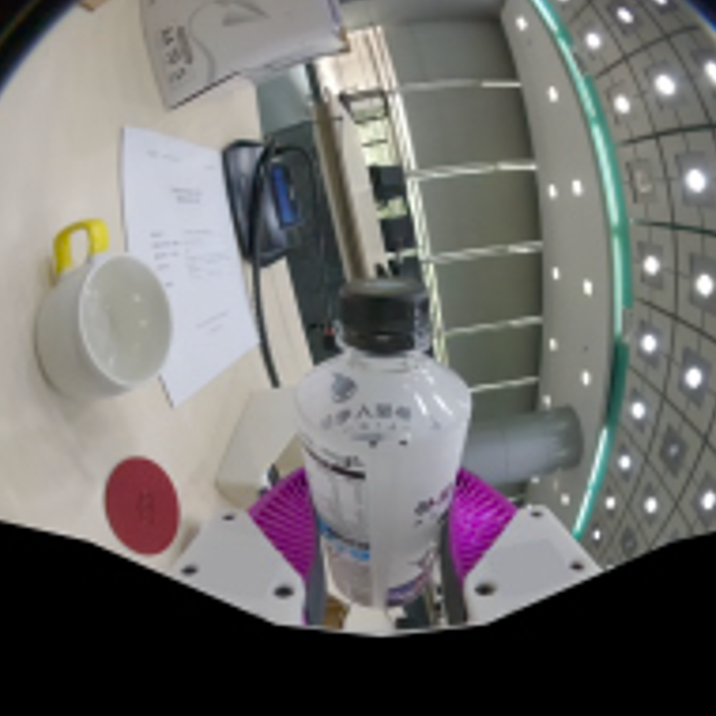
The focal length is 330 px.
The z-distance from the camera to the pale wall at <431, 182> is 425.2cm.
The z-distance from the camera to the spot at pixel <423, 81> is 333.5cm.
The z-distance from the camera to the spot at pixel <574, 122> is 223.3cm.
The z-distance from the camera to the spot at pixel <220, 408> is 36.7cm.
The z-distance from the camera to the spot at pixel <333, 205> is 146.8cm.
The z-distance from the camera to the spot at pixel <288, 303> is 60.2cm.
